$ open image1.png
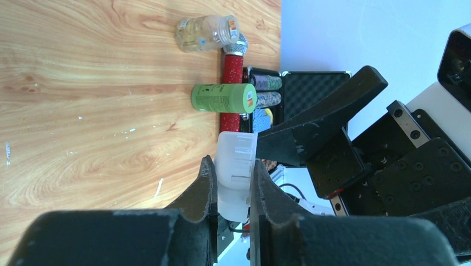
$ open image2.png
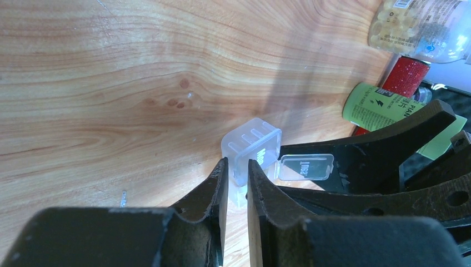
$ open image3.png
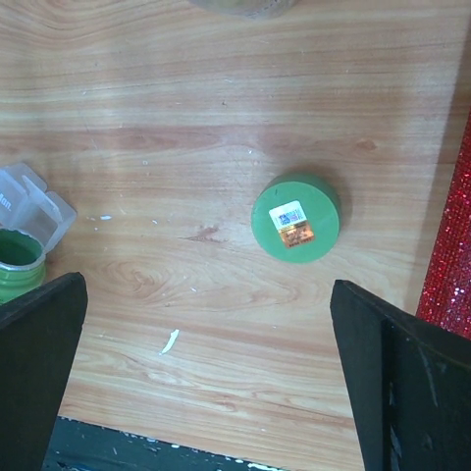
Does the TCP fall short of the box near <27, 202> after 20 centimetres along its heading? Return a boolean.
False
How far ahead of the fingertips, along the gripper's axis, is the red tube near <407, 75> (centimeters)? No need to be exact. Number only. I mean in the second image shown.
18
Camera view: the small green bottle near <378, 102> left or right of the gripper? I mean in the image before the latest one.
right
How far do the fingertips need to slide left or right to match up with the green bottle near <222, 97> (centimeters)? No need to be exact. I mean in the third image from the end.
3 to the left
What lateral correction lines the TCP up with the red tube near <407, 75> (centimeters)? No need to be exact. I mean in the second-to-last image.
23 to the right
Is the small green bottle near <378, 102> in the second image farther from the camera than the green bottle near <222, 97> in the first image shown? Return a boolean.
False
